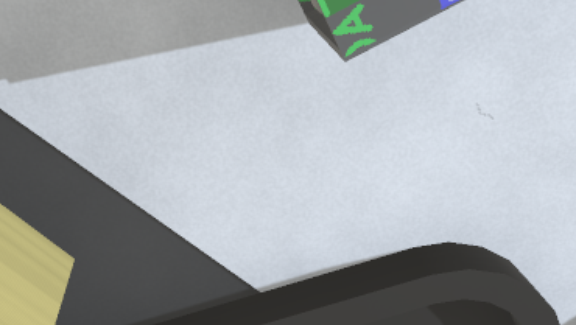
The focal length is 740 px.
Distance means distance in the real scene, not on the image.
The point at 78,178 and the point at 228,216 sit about 32 millimeters from each other.
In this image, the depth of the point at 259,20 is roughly 141 millimeters.
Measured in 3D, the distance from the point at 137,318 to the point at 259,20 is 69 millimeters.
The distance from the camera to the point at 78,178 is 147 millimeters.
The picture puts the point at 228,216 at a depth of 153 millimeters.
